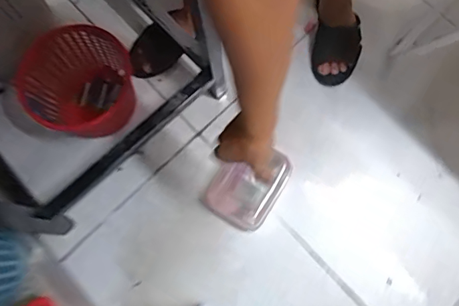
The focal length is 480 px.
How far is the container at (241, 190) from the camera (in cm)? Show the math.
Opposite edges: (275, 149), (233, 226)
Actual size ~ 17.5 cm
Size in the image = sqrt((275 - 233)**2 + (226 - 149)**2) = 88 px
Depth = focal length * actual size / size in the image = 480 * 17.5 / 88 = 95.5 cm
